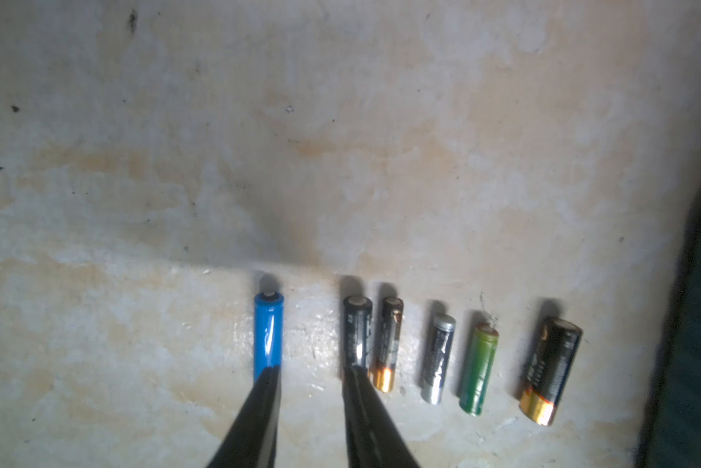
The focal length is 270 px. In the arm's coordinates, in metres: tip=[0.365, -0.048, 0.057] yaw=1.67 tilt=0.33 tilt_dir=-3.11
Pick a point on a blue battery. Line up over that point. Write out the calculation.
Blue battery: pixel (270, 300)
Spot straight below the gripper: (317, 319)
Gap right in the picture ~ -0.022 m
Gap up in the picture ~ 0.014 m
Picture right, in the arm's axes = (cos(yaw), sin(yaw)) = (cos(1.67), sin(1.67)) = (-0.099, 0.995)
Picture up, in the arm's axes = (-sin(yaw), cos(yaw)) = (-0.995, -0.099)
Move = gap right * picture right + gap up * picture up = -0.022 * (-0.099, 0.995) + 0.014 * (-0.995, -0.099) = (-0.012, -0.023) m
Target = tip + move = (0.365, -0.048) + (-0.012, -0.023) = (0.353, -0.071) m
Distance to move = sqrt((-0.012)**2 + (-0.023)**2) = 0.026 m
Lined up before the move (within 0.02 m)? 0.026 >= 0.02, so no
